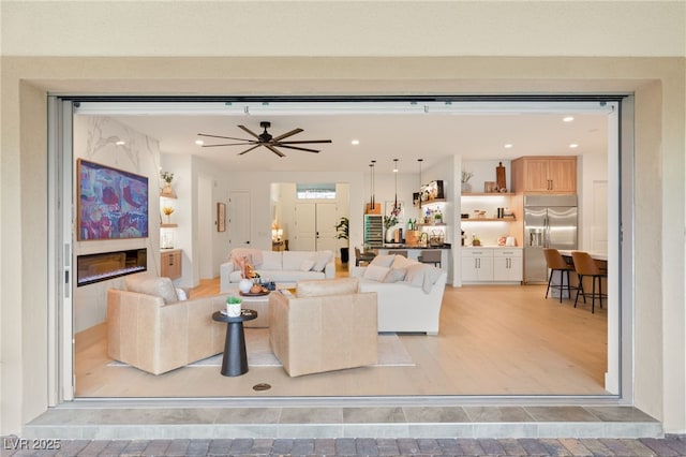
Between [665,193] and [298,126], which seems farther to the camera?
[298,126]

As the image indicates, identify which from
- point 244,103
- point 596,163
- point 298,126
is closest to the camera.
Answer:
point 244,103

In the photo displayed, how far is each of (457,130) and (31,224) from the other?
5709 millimetres

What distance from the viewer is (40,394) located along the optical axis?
2.85 metres

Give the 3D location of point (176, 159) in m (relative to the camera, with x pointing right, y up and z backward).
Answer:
(-3.45, 1.43, -8.48)

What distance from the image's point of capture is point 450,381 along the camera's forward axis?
3467 millimetres

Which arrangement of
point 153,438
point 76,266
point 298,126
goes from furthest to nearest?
point 298,126 > point 76,266 > point 153,438

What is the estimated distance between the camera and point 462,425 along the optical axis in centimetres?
271

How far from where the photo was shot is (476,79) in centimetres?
279

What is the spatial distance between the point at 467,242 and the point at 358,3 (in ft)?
24.5

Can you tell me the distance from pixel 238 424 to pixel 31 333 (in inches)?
60.8

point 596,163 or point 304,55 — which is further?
point 596,163

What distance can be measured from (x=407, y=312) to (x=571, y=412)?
2.22m

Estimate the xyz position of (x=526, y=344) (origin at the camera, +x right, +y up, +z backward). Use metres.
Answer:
(2.04, -1.29, -4.56)

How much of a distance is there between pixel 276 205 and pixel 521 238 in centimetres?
798

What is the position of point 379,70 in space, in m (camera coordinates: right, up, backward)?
(0.25, 1.07, -2.77)

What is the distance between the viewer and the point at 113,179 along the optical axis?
586 cm

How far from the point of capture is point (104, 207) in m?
5.68

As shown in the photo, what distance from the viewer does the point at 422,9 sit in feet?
9.00

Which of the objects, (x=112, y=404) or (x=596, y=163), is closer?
(x=112, y=404)

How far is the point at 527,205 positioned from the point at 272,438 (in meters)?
7.74

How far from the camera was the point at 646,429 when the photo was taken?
108 inches

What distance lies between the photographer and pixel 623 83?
283 cm
